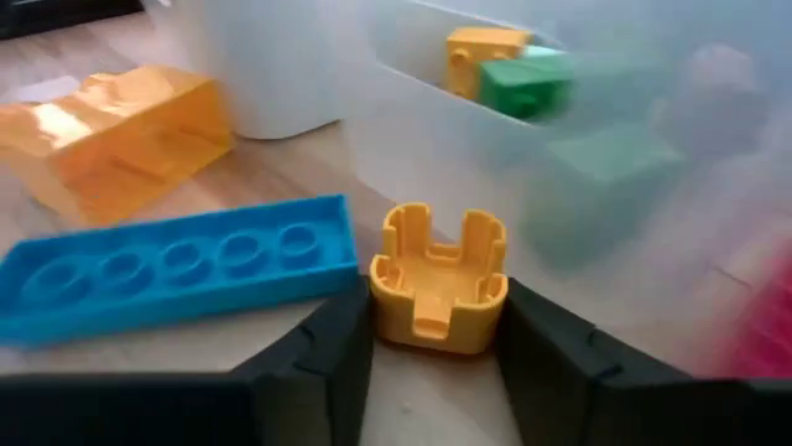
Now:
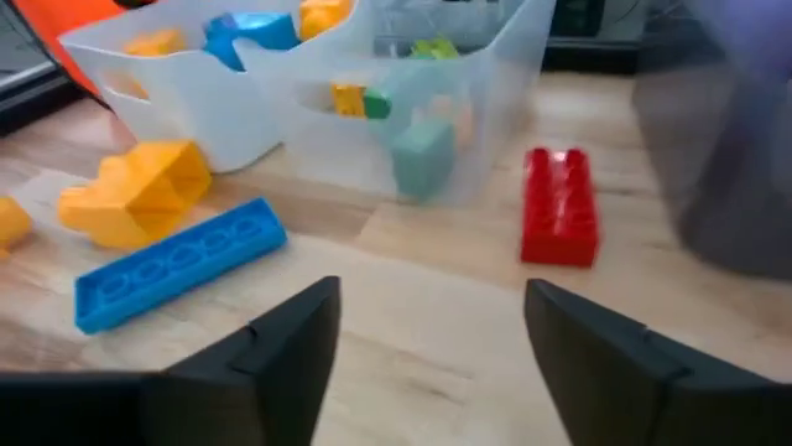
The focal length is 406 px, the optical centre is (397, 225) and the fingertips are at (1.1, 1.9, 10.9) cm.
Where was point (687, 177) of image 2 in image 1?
out of view
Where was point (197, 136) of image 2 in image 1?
[225, 76]
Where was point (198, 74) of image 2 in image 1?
out of view
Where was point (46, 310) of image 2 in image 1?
out of view
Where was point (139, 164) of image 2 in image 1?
[121, 92]
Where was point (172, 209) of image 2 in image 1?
[153, 176]
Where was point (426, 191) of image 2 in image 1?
[576, 263]
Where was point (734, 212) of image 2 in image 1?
out of view
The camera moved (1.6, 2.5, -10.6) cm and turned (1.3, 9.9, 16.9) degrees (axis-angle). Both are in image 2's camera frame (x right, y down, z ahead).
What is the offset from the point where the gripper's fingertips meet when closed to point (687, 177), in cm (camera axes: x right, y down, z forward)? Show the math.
In image 1: out of view, so can't triangulate
Estimated depth ≈ 17.7 cm
Right of the camera ≈ 12.8 cm
Down from the camera ≈ -2.1 cm
Offset = (right, down, depth) - fingertips = (12.8, -2.1, 17.7) - (1.1, 1.9, 10.9) = (11.7, -4.0, 6.8) cm
Would closing now pinch that exact spot? no
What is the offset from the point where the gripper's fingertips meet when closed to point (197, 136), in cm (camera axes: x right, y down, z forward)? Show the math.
In image 1: (225, 76)
Lens distortion: small
Without the rotation = (225, 76) rotated by (-1.3, -9.9, -16.9) degrees = (97, 144)
Shift in x = 97 - 197 = -100 px
Pixels from centre = 97 - 397 = -300 px
Depth = (focal length · move right - pixels from centre · move ahead) / shift = (406 · 1.6 - (-300) · (-10.6)) / (-100) = (649.6 - 3180) / (-100) = -2530.4 / (-100) = 25.3 cm
Right of the camera = (x - centre x) · depth / focal length = (197 - 397) · 25.3 / 406 = -12.5 cm
Down from the camera = (y - centre y) · depth / focal length = (136 - 225) · 25.3 / 406 = -5.5 cm
Offset = (right, down, depth) - fingertips = (-12.5, -5.5, 25.3) - (1.1, 1.9, 10.9) = (-13.6, -7.4, 14.4) cm
Would closing now pinch that exact spot? no
